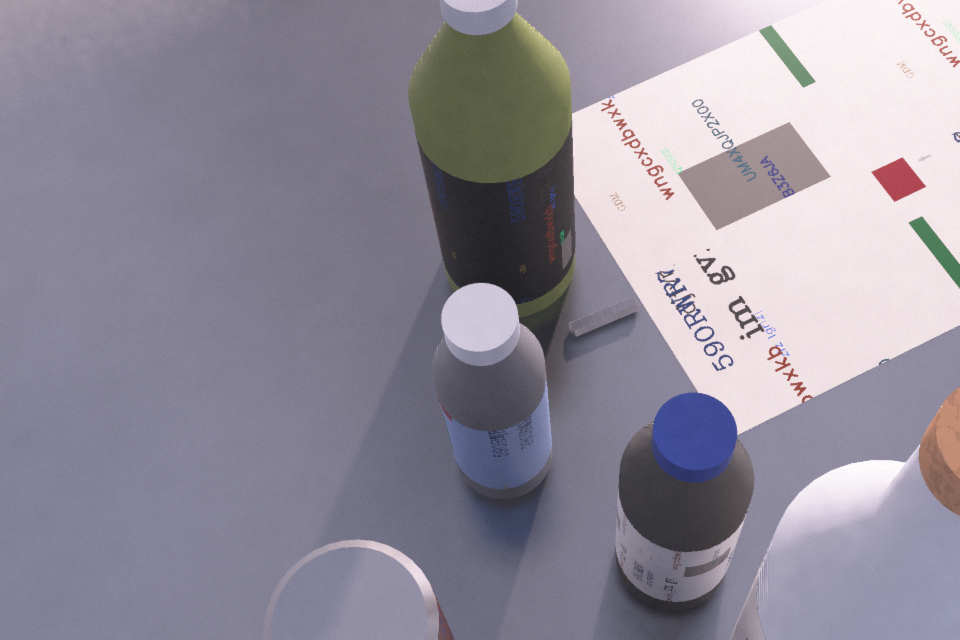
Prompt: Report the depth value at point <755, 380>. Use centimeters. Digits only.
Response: 61.7

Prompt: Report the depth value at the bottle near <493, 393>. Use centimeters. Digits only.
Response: 50.0

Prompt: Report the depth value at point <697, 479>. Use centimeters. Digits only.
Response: 44.7

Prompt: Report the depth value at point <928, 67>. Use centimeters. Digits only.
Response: 69.5

